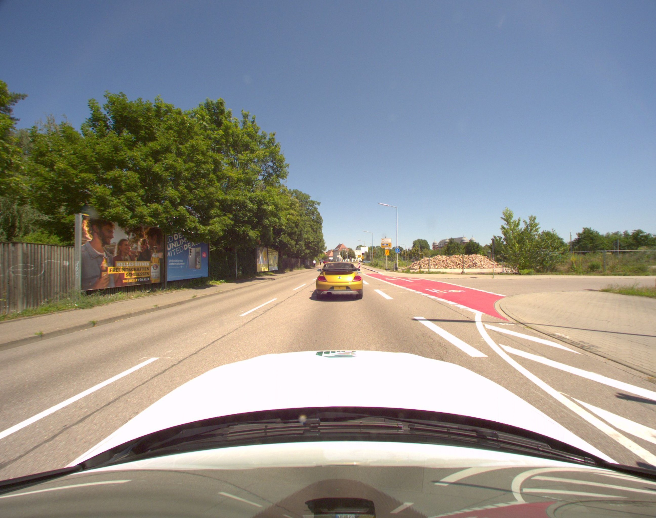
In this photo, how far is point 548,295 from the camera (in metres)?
10.5

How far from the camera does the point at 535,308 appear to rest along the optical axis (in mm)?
7492

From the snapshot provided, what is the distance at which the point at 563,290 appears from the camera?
39.2 feet

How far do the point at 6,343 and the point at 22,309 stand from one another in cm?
331

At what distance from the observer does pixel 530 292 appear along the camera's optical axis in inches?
456

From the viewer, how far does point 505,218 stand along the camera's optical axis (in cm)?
2420

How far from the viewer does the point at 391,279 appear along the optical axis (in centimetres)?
2081

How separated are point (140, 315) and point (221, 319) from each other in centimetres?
292

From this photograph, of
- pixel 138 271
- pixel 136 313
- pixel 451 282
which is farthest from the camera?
pixel 451 282

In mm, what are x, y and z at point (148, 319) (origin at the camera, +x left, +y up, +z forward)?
(5430, -1804, 7254)

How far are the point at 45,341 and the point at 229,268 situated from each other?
1332cm

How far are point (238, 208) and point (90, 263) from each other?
26.7 feet

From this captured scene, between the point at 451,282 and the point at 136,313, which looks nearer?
the point at 136,313

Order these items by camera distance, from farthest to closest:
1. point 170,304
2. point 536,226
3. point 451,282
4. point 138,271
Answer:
point 536,226
point 451,282
point 138,271
point 170,304

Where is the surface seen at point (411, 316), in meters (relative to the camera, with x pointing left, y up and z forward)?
(-2.15, -1.57, 6.68)

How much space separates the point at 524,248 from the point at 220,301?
2698 centimetres

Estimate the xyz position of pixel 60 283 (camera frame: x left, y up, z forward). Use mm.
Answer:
(8737, -827, 7883)

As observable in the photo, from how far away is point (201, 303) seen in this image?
9.89 metres

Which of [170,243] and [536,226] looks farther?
[536,226]

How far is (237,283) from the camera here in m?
17.1

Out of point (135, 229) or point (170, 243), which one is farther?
point (170, 243)

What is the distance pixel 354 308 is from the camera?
7.92m

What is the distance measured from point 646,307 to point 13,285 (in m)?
18.0
